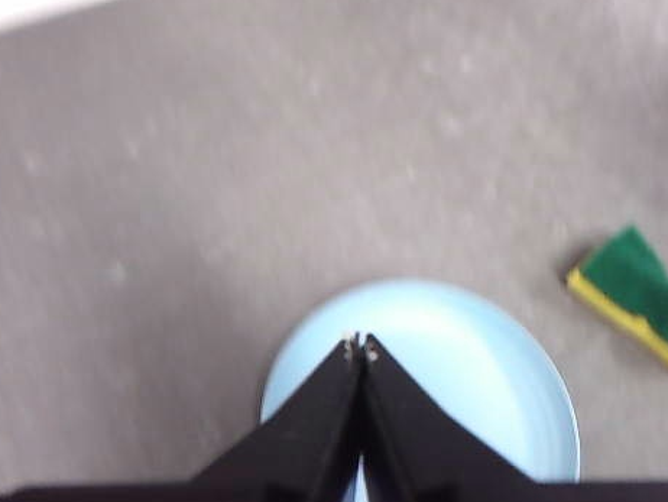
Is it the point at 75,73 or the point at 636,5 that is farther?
the point at 636,5

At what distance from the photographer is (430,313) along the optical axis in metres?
0.484

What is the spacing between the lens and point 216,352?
480mm

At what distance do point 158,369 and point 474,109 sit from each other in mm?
383

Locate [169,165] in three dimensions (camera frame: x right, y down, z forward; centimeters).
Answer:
(-14.6, -7.6, 58.7)

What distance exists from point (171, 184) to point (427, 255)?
230mm

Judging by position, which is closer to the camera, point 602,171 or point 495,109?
point 602,171

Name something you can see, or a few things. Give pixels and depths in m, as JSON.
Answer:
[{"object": "plate", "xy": [493, 369], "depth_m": 0.468}, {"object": "sponge", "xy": [655, 301], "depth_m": 0.474}]

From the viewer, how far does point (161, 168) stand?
0.585m

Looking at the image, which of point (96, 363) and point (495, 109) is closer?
point (96, 363)

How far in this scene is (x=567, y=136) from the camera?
61.6 cm

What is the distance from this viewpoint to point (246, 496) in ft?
0.187

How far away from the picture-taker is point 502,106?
2.100ft

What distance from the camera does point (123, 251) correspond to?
53.2 centimetres

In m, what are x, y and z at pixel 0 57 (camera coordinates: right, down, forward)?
(-0.333, -0.194, 0.666)

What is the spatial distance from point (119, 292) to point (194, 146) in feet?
0.529

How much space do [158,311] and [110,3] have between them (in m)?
0.403

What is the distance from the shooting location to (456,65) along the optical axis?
0.675 m
